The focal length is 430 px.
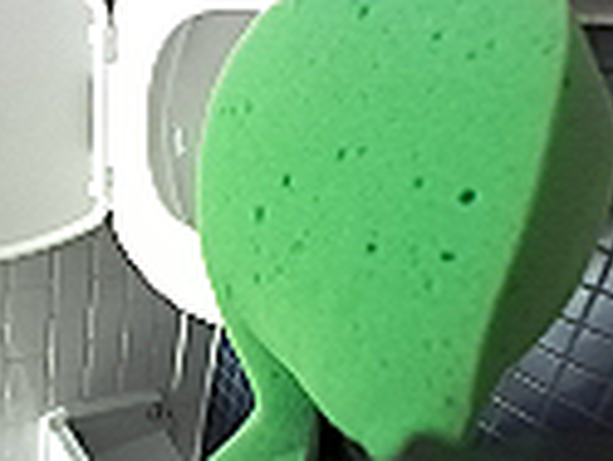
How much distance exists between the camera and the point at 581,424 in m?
0.581

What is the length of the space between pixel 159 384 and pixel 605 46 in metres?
1.137

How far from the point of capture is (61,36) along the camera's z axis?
49.0 centimetres

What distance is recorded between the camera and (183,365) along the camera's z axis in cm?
114.8

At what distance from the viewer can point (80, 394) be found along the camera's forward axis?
95.1 centimetres

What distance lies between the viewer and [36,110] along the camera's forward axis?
0.489 m

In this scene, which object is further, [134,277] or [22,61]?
[134,277]

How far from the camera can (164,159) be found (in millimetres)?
504

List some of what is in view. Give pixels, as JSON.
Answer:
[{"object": "sponge", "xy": [404, 232]}]

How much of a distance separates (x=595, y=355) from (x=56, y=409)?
3.339 feet

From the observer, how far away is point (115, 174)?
530mm

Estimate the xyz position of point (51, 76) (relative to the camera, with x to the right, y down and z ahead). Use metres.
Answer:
(-0.300, -0.182, 0.491)

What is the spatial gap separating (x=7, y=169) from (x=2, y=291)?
1.312 ft

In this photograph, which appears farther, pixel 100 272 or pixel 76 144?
pixel 100 272

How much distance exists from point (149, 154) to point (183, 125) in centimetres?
5.6

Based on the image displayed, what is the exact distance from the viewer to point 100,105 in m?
0.513

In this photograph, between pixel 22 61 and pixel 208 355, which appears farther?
pixel 208 355

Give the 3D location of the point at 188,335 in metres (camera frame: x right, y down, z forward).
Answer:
(-0.316, 0.283, 1.132)
